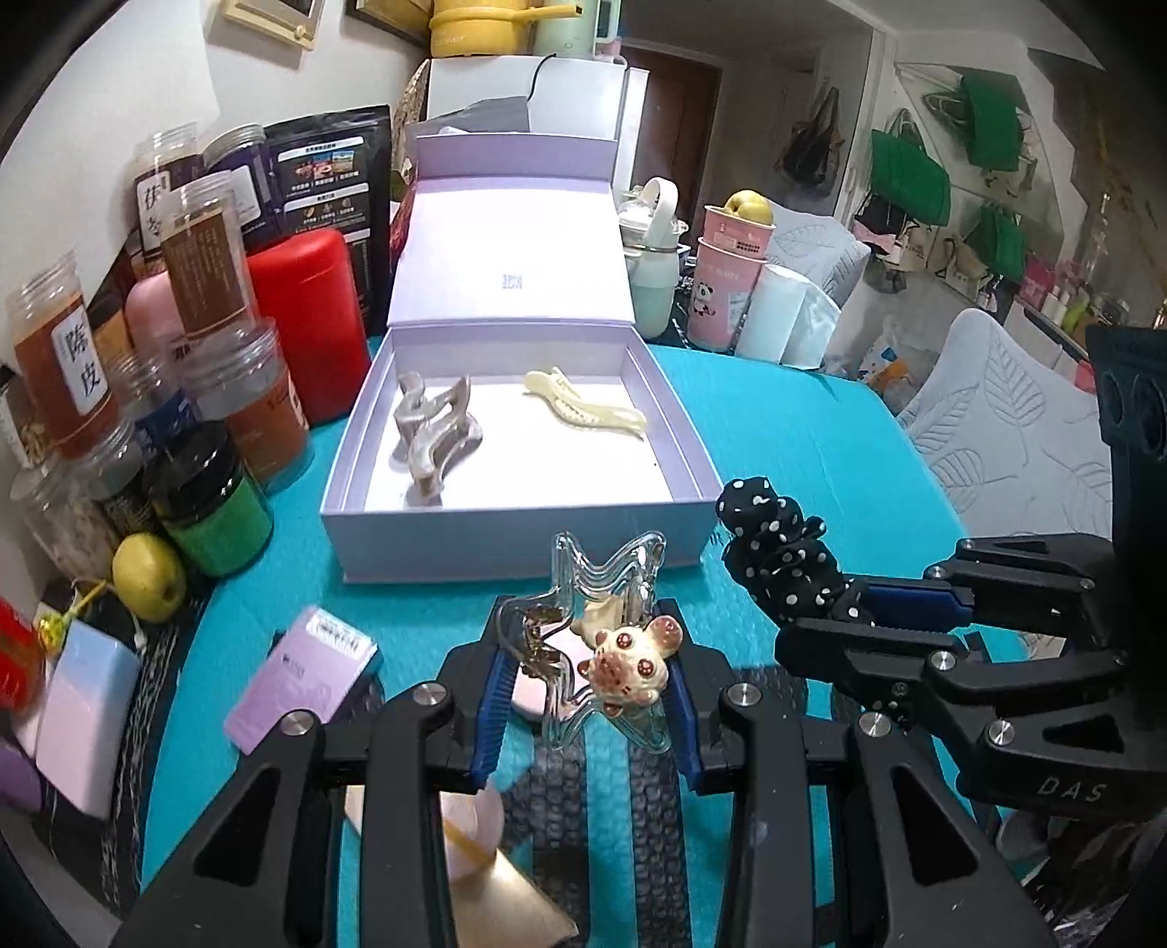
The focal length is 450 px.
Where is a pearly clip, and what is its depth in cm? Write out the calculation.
Location: (553, 386)
Opposite edges: (525, 375), (638, 435)
Apparent size = √((638 - 525)² + (435 - 375)²) = 128 px
Real size ≈ 11.0 cm
Depth = focal length · real size / apparent size = 450 · 11.0 / 128 = 38.7 cm
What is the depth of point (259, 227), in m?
0.239
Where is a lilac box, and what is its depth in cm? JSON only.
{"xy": [512, 278], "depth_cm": 37.5}
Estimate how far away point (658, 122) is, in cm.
266.4
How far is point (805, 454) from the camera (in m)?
0.376
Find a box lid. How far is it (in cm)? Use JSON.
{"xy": [512, 225], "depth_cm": 39.1}
